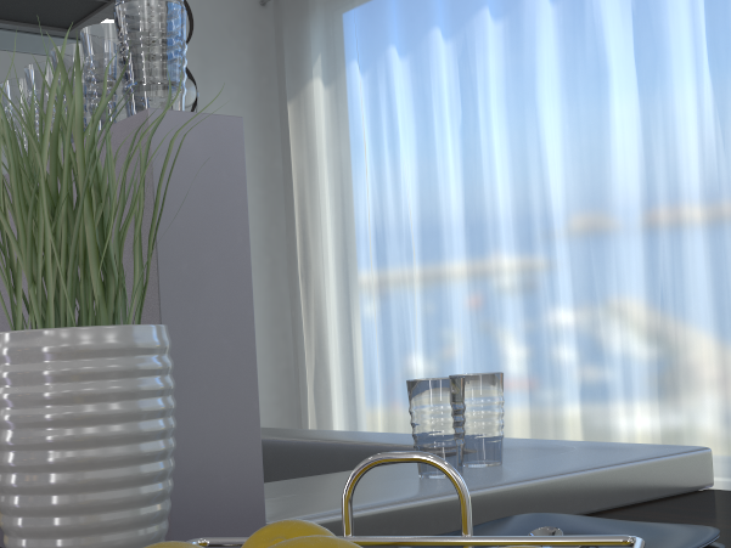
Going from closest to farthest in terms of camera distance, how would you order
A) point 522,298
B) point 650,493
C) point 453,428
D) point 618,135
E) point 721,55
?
1. point 453,428
2. point 650,493
3. point 721,55
4. point 618,135
5. point 522,298

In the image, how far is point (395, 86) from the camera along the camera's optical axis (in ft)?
17.6

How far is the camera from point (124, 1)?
1.06 meters

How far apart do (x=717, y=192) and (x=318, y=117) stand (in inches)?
101

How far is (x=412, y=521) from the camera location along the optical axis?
1.13 metres

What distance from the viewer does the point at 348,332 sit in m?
5.60

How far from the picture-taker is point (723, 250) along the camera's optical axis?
12.7 ft

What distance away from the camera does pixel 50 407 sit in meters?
0.79

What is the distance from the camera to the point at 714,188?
388 cm

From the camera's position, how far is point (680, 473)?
1413mm

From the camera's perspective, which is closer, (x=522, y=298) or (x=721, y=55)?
(x=721, y=55)

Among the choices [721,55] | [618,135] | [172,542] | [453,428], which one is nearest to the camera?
[172,542]

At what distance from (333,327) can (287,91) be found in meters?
1.33

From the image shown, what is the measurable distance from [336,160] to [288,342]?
113 centimetres

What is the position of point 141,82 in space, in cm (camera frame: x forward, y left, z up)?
(105, 22, 19)

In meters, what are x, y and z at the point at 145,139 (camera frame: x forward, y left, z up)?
(0.99, 0.20, 0.12)

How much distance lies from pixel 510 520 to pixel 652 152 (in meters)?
3.31

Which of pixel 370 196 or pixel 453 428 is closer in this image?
pixel 453 428

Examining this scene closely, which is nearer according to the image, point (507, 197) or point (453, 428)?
point (453, 428)

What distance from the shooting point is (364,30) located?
5465 millimetres

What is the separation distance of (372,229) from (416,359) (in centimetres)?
69

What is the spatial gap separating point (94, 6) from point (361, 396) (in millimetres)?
3014

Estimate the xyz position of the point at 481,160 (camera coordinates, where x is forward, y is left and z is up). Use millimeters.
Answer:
(4887, -520, 507)
